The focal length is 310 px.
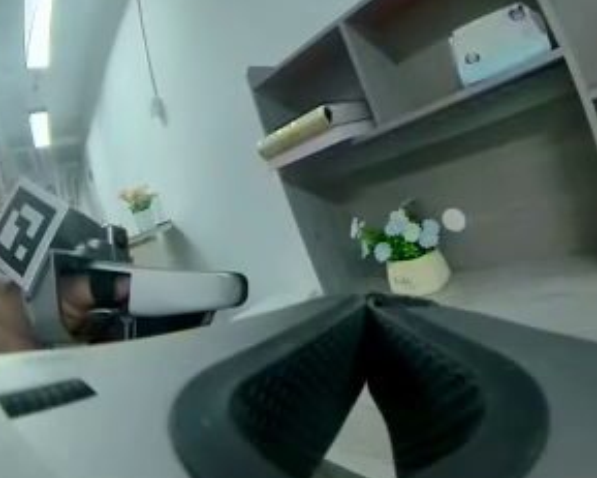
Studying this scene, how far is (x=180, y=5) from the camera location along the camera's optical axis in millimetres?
1113

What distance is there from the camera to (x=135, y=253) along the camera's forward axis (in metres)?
1.639

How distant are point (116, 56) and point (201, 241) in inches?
60.99

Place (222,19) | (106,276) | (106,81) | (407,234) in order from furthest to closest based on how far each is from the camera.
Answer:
(106,81) → (222,19) → (407,234) → (106,276)

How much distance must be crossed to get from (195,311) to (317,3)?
753 mm

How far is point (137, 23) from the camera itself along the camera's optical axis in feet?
5.008

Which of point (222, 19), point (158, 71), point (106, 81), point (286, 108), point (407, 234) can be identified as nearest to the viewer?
point (407, 234)

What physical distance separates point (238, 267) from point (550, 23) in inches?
53.77

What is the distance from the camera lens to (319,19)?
2.119 ft

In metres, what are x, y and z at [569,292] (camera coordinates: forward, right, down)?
(0.376, 0.393, 0.110)

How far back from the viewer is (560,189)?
0.418 m

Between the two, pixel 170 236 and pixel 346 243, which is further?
pixel 170 236

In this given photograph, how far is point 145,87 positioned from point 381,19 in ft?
5.280

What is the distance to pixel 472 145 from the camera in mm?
502

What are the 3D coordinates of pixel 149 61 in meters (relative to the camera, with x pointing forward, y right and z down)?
(1.499, -0.867, -0.907)

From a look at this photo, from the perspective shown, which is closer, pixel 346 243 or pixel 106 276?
pixel 106 276

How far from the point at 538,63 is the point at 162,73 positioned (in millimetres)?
1638

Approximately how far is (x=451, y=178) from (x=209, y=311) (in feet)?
1.705

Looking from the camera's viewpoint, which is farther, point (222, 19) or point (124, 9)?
point (124, 9)

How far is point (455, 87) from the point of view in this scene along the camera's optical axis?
47.8 cm

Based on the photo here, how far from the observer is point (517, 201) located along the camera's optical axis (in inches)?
19.08

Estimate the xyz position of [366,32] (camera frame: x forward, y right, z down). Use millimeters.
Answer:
(493, 119, -389)

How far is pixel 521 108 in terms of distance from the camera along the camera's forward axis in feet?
1.312
